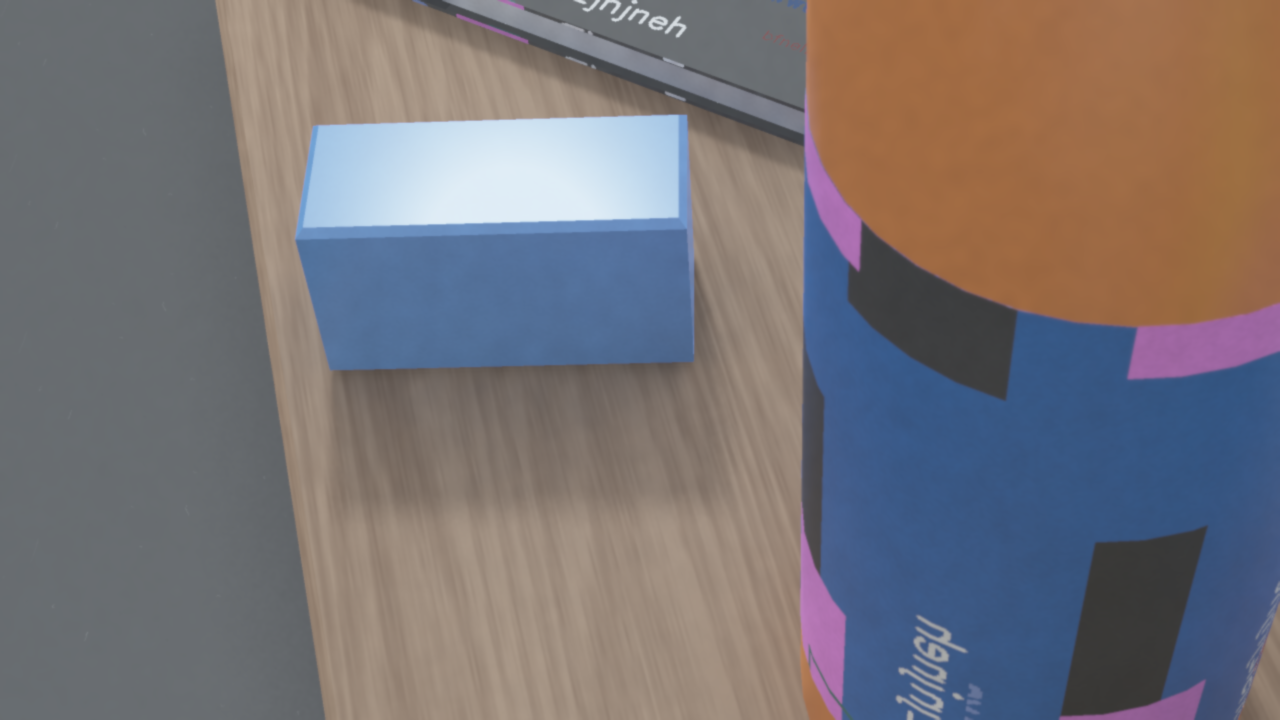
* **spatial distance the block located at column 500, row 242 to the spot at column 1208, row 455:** 5.6 in.
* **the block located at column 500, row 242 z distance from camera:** 13.3 in.
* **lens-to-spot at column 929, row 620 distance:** 10.2 in.
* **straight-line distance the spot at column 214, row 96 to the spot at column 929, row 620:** 46.5 in.
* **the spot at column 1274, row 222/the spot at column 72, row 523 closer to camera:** The spot at column 1274, row 222.
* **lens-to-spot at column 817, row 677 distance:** 11.9 in.
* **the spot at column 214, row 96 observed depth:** 54.3 in.
